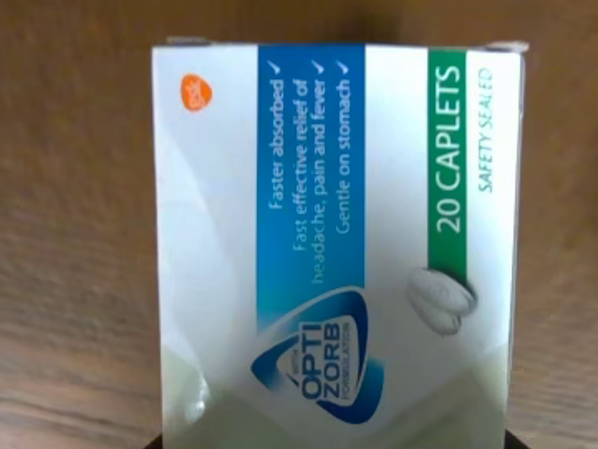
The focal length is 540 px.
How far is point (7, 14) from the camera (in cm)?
11.4
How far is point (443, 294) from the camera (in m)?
0.07
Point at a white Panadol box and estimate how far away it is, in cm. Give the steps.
Pixel: (340, 144)
Edges: (161, 300), (512, 300)
Span in pixels = 512 - 161 = 351 px
Real span ~ 4.7 cm
Depth = focal length * real span / span in pixels = 540 * 4.7 / 351 = 7.2 cm
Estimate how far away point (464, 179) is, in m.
0.07
